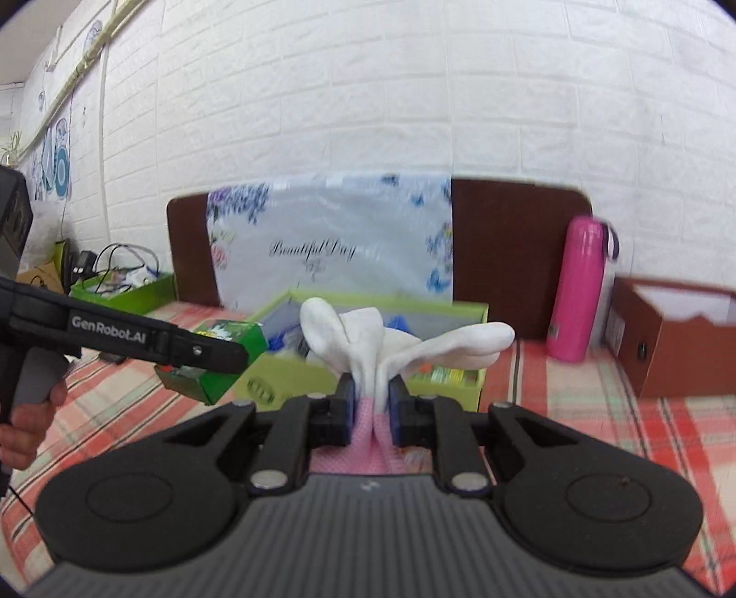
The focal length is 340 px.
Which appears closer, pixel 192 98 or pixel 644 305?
pixel 644 305

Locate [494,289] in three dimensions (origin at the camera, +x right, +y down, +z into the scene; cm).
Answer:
(19.0, -1.2, 49.5)

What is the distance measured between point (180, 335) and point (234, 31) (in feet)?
2.32

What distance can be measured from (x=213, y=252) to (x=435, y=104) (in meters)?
0.52

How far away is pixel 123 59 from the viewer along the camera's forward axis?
0.63m

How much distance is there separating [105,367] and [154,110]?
0.63 meters

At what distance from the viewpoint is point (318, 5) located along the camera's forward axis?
1.461 ft

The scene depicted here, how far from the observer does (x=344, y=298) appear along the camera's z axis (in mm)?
461

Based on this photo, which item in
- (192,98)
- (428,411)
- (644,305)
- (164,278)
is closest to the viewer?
(428,411)

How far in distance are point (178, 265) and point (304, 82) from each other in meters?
0.51

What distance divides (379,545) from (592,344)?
0.56 metres

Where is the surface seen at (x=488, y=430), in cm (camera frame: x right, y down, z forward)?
(3.3, 3.7, 8.6)

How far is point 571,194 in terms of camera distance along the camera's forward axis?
1.350 feet

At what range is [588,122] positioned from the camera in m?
0.38

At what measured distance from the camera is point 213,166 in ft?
2.07

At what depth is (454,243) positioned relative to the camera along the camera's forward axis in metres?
0.49

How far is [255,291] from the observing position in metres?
0.66

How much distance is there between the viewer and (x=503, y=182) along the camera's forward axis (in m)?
0.44

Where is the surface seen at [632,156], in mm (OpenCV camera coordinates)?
(398, -213, 369)

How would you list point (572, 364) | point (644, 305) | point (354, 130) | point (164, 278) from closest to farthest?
point (644, 305) < point (572, 364) < point (354, 130) < point (164, 278)

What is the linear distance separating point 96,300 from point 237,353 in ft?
2.32

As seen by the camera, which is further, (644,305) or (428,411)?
(644,305)

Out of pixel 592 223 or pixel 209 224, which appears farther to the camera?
pixel 209 224
